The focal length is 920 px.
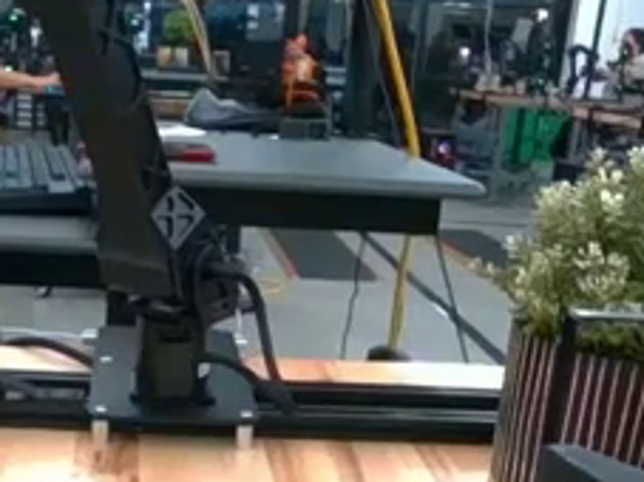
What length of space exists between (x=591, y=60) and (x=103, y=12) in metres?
4.498

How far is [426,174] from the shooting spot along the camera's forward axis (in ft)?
3.818

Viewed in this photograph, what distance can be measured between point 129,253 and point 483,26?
4501mm

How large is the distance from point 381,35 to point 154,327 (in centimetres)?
70.3

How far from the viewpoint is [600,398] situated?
589 mm

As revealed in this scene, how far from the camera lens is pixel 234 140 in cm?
134.6

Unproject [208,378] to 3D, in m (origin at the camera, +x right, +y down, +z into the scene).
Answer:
(-0.092, 0.110, 0.720)

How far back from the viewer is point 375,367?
0.839 meters

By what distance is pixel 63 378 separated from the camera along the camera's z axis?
0.708m

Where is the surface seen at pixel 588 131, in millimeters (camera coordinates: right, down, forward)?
(1243, -509, 4750)

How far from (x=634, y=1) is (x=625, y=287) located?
15.578 feet

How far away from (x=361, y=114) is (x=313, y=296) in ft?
6.057

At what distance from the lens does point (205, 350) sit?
734 mm

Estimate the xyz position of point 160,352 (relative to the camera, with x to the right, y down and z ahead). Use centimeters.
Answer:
(-12.2, 8.4, 67.2)

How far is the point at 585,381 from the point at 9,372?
1.399 ft

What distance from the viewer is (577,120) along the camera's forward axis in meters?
4.737

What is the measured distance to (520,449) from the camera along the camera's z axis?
2.070ft

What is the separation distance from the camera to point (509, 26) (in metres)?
4.983
